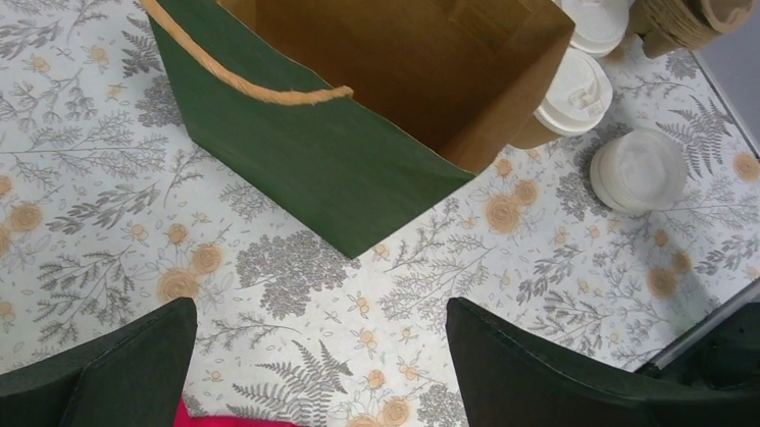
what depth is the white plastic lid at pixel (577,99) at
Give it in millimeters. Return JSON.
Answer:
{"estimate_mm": 427}
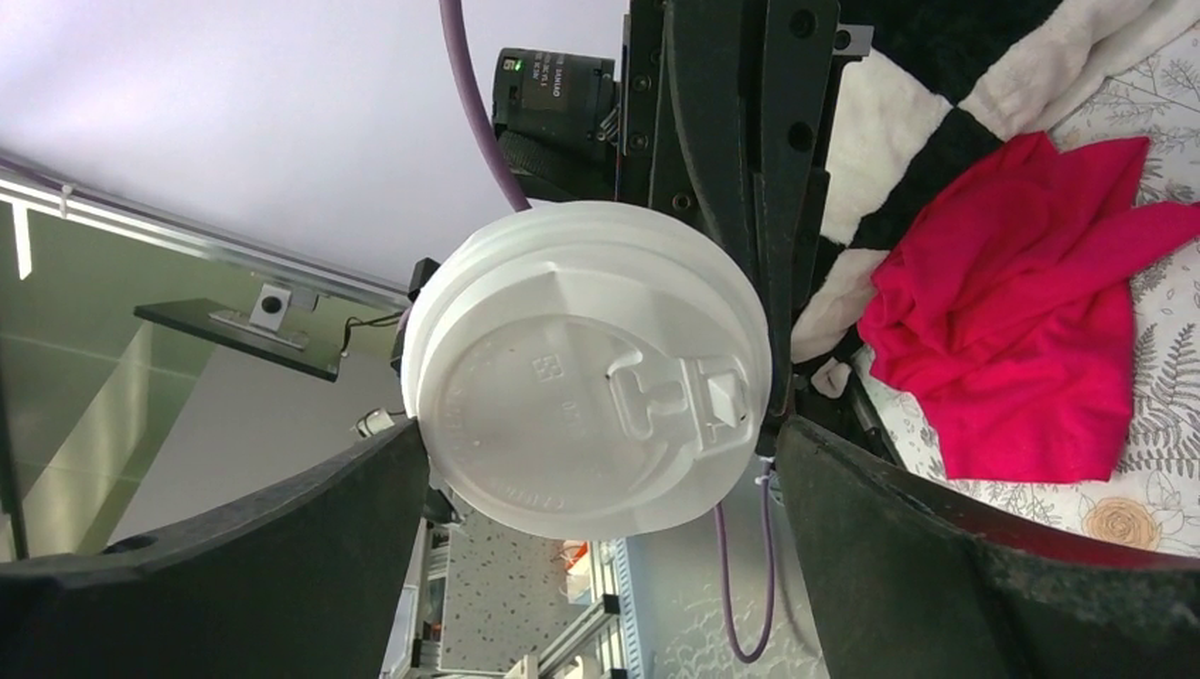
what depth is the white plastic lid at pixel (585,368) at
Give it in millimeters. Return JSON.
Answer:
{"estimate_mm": 129}
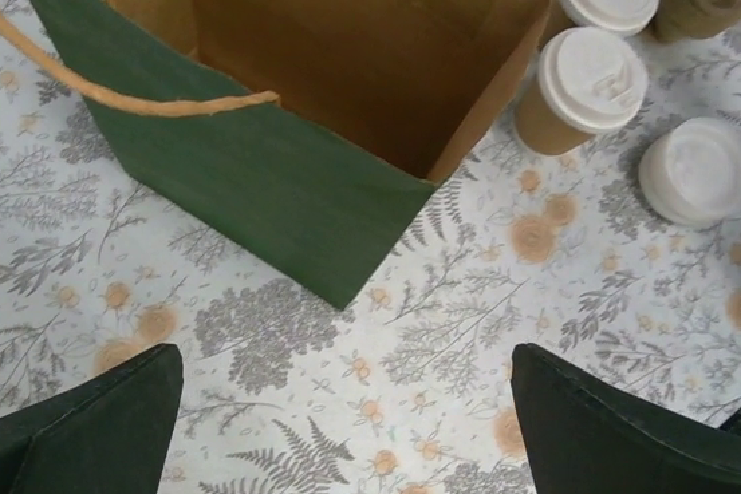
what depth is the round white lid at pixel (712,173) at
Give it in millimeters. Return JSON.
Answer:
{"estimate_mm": 525}
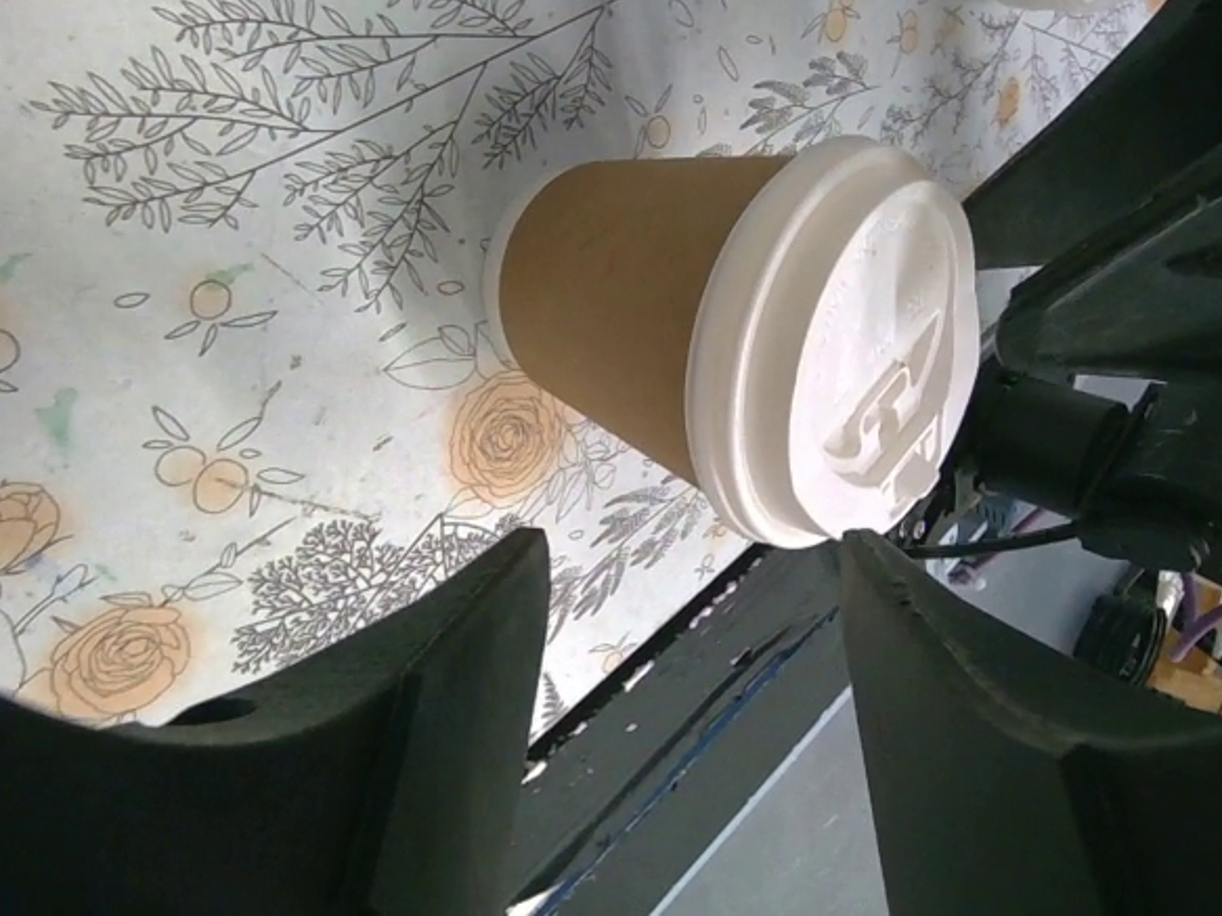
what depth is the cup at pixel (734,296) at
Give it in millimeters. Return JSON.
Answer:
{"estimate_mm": 163}
